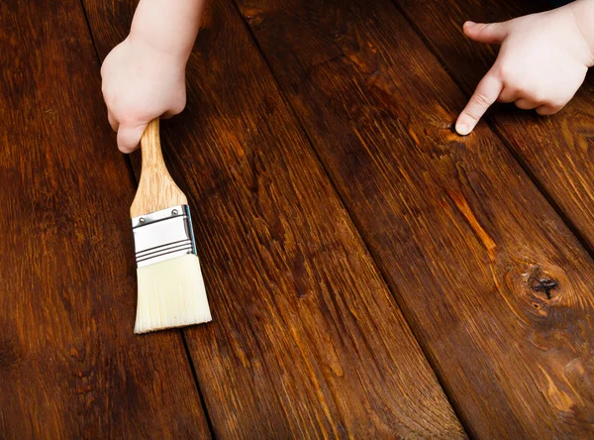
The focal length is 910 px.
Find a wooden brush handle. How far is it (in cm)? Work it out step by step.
Pixel: (154, 177)
Opposite edges: (151, 121), (156, 210)
Size in pixels = sqrt((156 - 151)**2 + (210 - 121)**2) = 89 px
Actual size ~ 6.3 cm
Depth = focal length * actual size / size in pixels = 910 * 6.3 / 89 = 64.4 cm
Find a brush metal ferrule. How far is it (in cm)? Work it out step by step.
Pixel: (163, 235)
Opposite edges: (135, 249), (191, 221)
Size in pixels = sqrt((191 - 135)**2 + (249 - 221)**2) = 63 px
Actual size ~ 4.3 cm
Depth = focal length * actual size / size in pixels = 910 * 4.3 / 63 = 62.1 cm
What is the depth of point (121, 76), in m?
0.66
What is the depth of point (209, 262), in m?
0.64
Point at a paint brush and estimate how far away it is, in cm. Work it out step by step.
Pixel: (163, 248)
Opposite edges: (149, 123), (173, 325)
Size in pixels = sqrt((173 - 149)**2 + (325 - 123)**2) = 203 px
Actual size ~ 13.6 cm
Depth = focal length * actual size / size in pixels = 910 * 13.6 / 203 = 61.0 cm
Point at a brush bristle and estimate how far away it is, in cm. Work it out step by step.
Pixel: (171, 295)
Opposite edges: (138, 332), (199, 263)
Size in pixels = sqrt((199 - 138)**2 + (332 - 263)**2) = 92 px
Actual size ~ 6.1 cm
Depth = focal length * actual size / size in pixels = 910 * 6.1 / 92 = 60.3 cm
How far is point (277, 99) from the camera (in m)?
0.71
